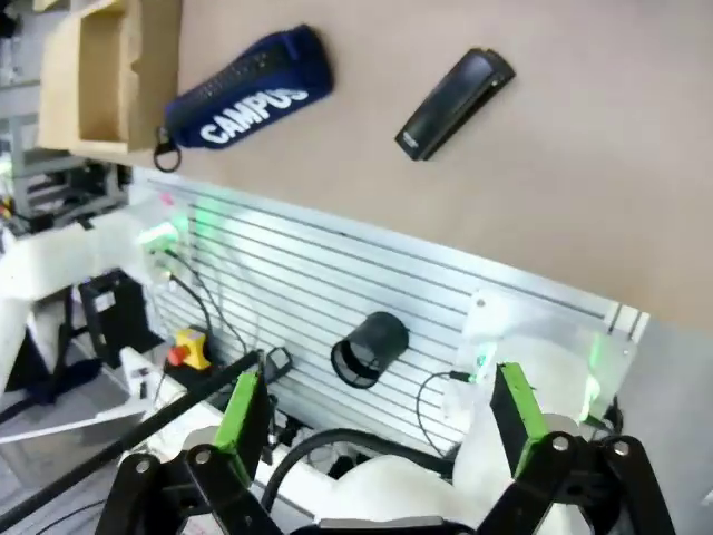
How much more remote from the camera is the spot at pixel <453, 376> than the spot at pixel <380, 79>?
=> 170mm more distance.
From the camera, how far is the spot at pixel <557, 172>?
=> It's roughly 314mm from the lens.
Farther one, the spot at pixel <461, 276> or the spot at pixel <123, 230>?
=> The spot at pixel <123, 230> is further.
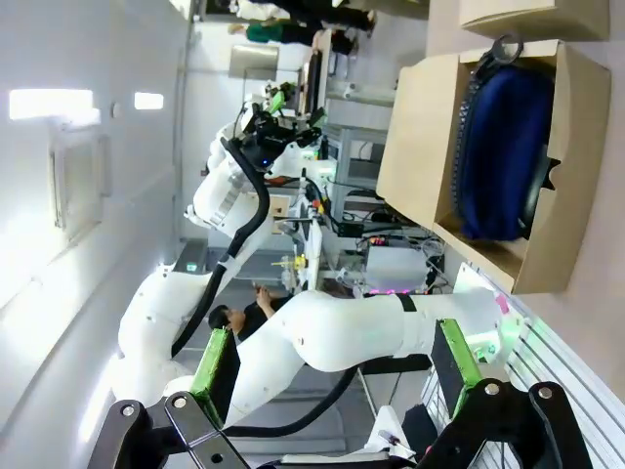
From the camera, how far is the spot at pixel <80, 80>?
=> It's roughly 2207mm from the lens.
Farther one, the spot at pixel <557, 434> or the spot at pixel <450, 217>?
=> The spot at pixel <450, 217> is further.
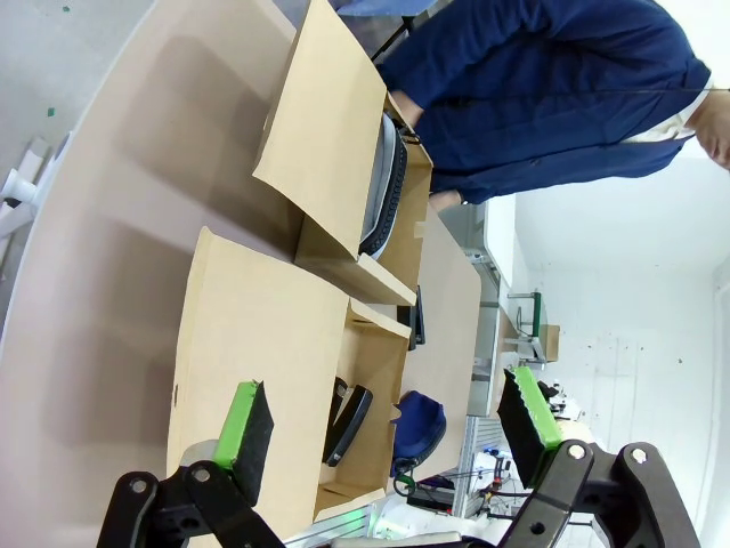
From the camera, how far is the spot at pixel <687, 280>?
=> It's roughly 2985mm from the lens.
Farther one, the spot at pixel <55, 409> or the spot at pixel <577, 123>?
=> The spot at pixel <577, 123> is further.
